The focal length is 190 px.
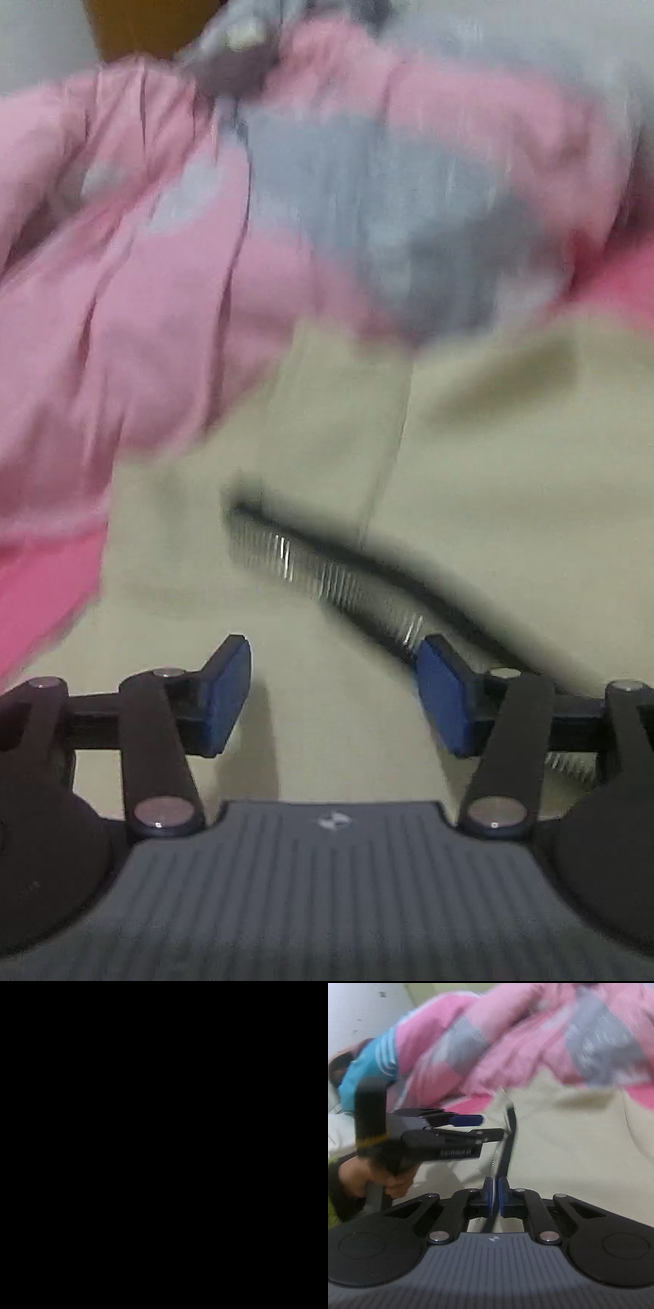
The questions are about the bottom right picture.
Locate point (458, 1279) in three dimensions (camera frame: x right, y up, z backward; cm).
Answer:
(-0.9, -3.6, -4.0)

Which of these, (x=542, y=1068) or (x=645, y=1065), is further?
(x=542, y=1068)

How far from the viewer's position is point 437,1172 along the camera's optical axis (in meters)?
0.301

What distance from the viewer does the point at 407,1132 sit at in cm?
19.9

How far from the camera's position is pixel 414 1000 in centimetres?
157.2

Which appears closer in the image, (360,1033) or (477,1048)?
(477,1048)

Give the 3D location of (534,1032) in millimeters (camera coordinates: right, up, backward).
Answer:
(113, 298, -415)

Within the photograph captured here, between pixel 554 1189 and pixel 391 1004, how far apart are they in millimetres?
2279

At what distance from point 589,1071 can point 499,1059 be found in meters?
0.237

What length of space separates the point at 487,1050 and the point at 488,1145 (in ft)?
1.034

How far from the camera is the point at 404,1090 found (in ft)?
1.740

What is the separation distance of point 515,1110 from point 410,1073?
386mm

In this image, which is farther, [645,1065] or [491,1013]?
[491,1013]

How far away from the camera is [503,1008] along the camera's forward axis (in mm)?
440

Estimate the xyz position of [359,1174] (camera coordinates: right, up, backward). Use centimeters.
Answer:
(-16.9, -3.8, -19.5)

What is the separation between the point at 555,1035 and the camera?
0.357 m

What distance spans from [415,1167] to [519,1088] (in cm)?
28.4

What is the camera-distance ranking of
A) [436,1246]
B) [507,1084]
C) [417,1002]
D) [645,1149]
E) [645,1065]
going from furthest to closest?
[417,1002], [507,1084], [645,1065], [645,1149], [436,1246]

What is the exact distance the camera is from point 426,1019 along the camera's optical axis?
46.3cm

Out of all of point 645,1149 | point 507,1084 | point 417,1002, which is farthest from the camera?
point 417,1002

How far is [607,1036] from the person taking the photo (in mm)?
258

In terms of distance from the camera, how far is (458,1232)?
0.062 metres

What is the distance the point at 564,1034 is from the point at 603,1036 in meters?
0.097
